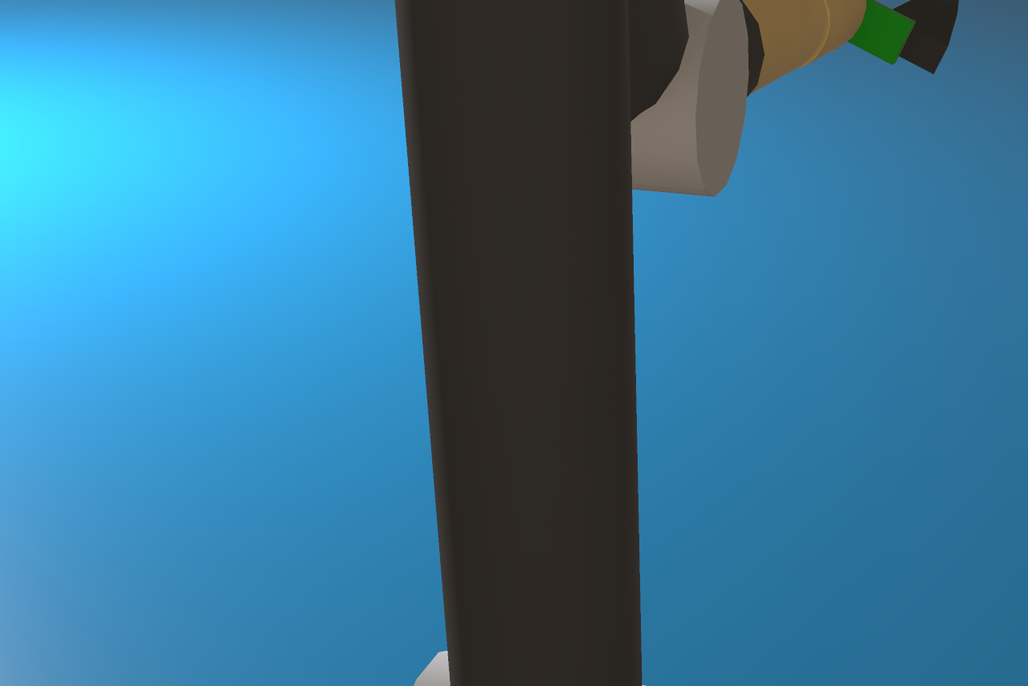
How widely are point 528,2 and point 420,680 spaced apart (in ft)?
0.660

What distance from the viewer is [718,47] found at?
1.786ft

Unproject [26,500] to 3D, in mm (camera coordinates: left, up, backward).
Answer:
(264, -85, -917)

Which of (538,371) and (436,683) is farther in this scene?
(436,683)

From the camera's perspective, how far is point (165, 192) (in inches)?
59.37

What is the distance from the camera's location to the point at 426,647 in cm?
76.7

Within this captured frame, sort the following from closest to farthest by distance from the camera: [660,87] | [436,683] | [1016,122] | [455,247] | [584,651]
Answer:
[455,247] → [584,651] → [436,683] → [660,87] → [1016,122]

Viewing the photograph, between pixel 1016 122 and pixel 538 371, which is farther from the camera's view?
pixel 1016 122

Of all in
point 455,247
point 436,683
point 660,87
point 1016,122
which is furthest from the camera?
point 1016,122

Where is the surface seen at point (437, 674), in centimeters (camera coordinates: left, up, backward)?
(2.1, -9.1, -46.5)

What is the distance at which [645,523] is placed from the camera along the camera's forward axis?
2.894ft

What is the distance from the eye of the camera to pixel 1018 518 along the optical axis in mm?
882

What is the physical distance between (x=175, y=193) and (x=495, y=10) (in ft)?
3.928

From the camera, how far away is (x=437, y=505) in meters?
0.419

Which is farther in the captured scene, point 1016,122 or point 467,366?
point 1016,122

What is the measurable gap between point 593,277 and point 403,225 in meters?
1.032

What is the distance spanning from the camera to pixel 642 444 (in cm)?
97.7

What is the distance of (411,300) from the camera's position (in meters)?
1.223

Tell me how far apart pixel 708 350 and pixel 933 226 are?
0.352m

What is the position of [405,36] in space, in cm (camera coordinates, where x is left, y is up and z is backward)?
(2.3, 6.6, -36.4)

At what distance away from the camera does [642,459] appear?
95.8 cm

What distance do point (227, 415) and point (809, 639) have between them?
40.9 cm

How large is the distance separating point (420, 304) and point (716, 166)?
0.194m
